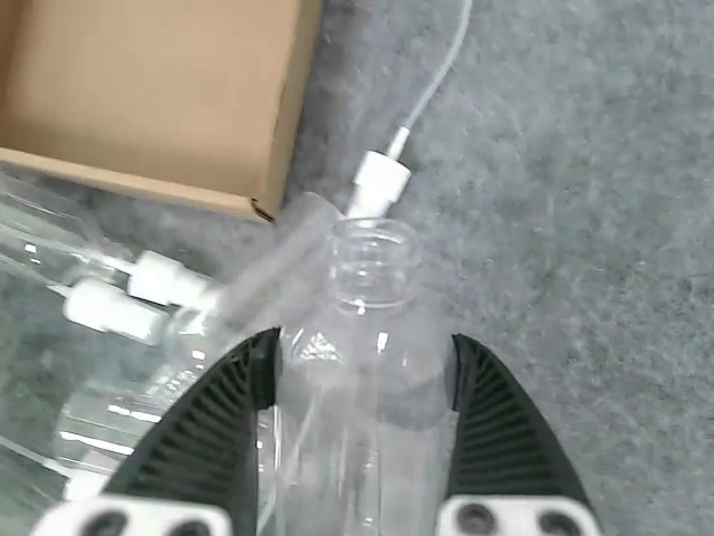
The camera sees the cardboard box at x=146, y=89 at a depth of 25.7 cm.
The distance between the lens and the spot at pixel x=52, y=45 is 25.9 cm.
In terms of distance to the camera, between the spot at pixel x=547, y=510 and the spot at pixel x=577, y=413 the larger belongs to the spot at pixel x=577, y=413.
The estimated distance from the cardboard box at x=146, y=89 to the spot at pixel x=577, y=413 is 26.9 cm.
